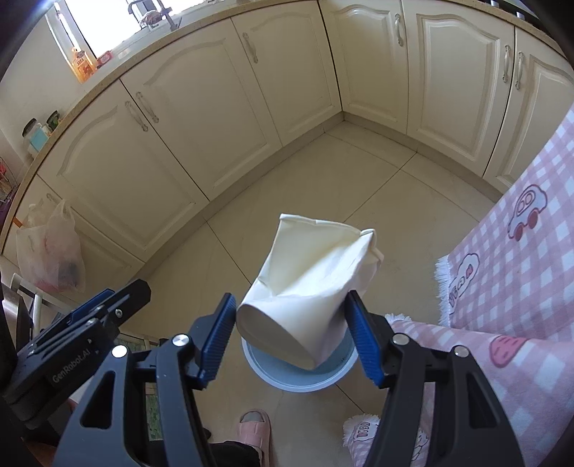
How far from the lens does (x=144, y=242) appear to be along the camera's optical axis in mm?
830

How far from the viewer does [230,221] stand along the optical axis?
0.961 meters

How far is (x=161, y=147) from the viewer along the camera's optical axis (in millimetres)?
648

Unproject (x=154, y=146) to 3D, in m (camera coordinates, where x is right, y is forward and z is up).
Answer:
(-0.479, 0.626, 0.333)

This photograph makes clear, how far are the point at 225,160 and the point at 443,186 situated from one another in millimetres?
941

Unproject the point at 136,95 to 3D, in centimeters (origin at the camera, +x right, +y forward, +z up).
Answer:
(-49.1, 46.5, 46.4)

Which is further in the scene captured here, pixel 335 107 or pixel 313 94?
pixel 335 107

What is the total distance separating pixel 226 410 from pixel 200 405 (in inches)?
4.55

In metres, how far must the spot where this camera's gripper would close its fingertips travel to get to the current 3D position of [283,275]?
0.017

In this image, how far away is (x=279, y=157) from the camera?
104.2cm

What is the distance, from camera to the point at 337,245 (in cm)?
13.7

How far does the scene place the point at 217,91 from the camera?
64.2 centimetres

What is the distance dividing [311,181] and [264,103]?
40.3 cm

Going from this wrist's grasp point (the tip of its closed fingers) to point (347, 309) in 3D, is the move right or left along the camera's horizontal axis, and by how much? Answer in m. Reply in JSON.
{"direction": "right", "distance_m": 0.029}

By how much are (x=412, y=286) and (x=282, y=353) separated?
0.646 meters

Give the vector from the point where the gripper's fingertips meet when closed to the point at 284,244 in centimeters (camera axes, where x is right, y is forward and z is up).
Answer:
(-0.4, 1.3, 3.4)

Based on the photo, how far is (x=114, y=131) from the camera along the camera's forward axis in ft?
1.612

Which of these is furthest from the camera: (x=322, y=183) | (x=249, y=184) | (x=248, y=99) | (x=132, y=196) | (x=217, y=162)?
(x=249, y=184)

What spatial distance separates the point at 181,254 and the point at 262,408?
74.0 centimetres

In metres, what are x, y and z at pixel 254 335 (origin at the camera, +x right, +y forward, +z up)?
(-0.019, 0.114, -0.053)

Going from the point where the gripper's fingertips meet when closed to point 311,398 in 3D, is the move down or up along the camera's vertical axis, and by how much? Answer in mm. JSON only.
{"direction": "down", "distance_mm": 430}

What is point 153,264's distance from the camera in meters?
0.928

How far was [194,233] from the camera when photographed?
38.97 inches

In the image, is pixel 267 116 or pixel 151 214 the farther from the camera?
pixel 267 116

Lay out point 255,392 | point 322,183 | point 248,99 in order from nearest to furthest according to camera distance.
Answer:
point 255,392 < point 248,99 < point 322,183

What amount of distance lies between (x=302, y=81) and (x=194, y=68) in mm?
499

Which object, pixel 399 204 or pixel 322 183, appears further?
pixel 322 183
